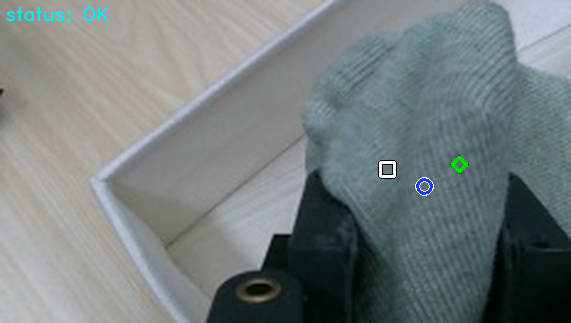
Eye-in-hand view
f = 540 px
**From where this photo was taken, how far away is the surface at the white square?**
Somewhere near 0.088 meters.

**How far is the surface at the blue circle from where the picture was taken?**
Looks like 0.078 meters.

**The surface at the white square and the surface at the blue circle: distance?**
I get 0.011 meters.

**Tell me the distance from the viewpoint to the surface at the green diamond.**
About 0.076 meters.

